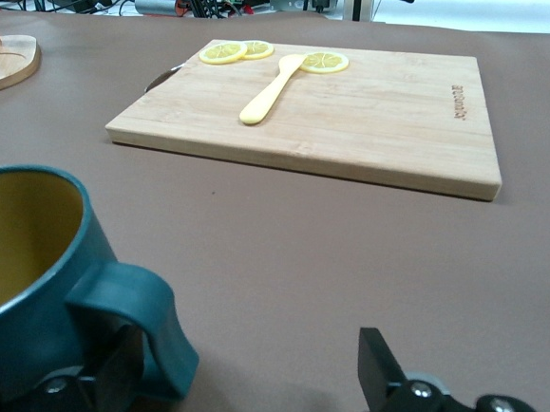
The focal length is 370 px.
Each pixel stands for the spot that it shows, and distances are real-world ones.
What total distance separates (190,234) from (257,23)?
0.448m

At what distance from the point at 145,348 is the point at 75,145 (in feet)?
0.846

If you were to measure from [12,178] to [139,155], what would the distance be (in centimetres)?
18.6

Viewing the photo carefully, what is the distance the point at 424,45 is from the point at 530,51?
0.129m

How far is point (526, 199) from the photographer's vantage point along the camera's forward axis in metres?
0.260

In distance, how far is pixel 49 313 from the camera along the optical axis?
99mm

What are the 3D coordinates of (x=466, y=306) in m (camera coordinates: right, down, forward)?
(0.105, 0.055, 0.199)

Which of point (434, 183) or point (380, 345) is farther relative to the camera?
point (434, 183)

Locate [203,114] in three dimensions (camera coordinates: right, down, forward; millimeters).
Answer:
(-66, -85, 343)

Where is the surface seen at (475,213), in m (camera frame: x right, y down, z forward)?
(0.138, 0.005, 0.252)

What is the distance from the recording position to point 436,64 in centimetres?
40.6

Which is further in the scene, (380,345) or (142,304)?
(380,345)

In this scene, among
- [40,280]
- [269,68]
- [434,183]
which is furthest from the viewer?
[269,68]

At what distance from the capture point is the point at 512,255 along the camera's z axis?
224mm

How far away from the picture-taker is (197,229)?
0.832ft

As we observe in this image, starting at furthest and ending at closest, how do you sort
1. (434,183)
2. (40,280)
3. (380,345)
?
(434,183)
(380,345)
(40,280)

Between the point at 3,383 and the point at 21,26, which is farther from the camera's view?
the point at 21,26

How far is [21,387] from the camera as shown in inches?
4.10

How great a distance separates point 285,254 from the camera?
0.233 metres

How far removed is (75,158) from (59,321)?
0.265 meters

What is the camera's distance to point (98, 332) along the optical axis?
120 mm

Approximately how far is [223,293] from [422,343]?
0.360 feet

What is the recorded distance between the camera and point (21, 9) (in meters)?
0.807
